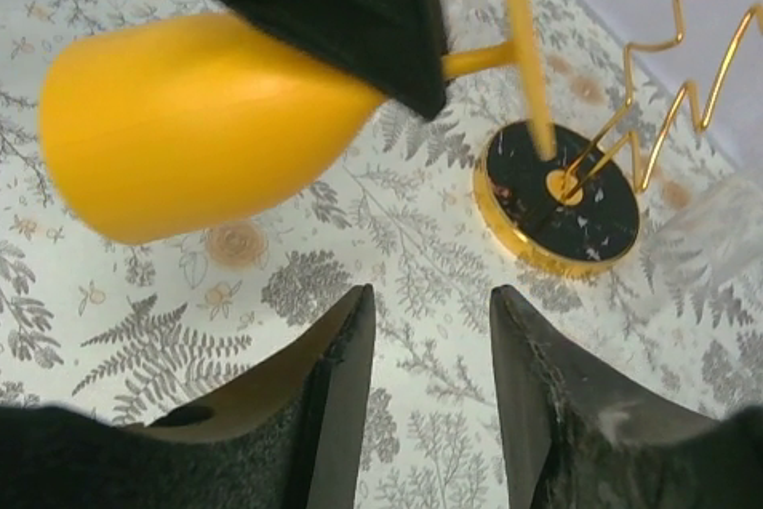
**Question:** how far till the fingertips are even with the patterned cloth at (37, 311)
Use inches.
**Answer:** About 4.1 in, forward only.

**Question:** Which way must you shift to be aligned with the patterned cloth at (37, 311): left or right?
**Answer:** Should be left.

